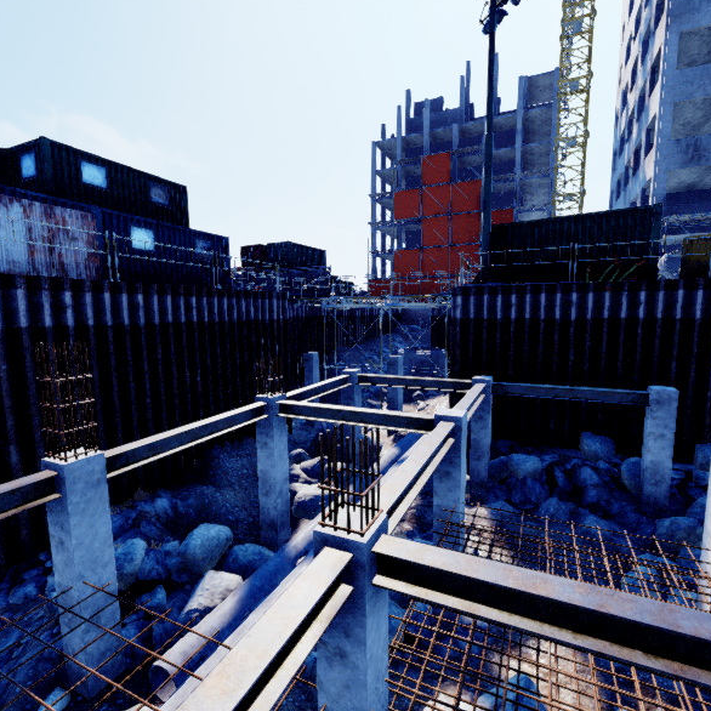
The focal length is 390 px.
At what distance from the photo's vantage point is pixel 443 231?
5216cm

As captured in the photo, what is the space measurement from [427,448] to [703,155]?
29.5m

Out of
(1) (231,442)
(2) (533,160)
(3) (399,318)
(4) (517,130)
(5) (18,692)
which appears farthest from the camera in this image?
(2) (533,160)

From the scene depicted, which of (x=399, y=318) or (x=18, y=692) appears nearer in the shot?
(x=18, y=692)

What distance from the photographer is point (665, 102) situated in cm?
2394

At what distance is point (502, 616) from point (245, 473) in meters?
12.8

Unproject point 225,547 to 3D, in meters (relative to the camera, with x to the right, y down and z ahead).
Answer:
(-3.30, 4.89, 9.89)

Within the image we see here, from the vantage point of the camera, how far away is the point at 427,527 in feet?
42.1

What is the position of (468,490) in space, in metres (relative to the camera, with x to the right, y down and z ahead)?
(4.07, 4.83, 13.67)

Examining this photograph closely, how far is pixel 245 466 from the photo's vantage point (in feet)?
49.5

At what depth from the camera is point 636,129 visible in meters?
30.4

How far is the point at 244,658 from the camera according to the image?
107 inches

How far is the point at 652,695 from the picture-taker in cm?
683

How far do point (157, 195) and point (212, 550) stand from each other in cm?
1563

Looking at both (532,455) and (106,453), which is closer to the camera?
(106,453)

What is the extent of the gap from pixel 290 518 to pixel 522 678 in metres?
7.79

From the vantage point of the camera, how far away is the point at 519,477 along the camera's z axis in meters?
12.8

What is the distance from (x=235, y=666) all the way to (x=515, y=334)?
14027mm

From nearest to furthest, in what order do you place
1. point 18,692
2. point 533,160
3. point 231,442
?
1. point 18,692
2. point 231,442
3. point 533,160

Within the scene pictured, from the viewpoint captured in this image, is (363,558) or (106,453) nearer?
(363,558)

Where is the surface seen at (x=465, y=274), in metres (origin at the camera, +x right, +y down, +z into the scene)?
(14.73, -10.76, 51.58)

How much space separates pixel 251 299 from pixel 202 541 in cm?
985

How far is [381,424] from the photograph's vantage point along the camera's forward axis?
9.38 metres
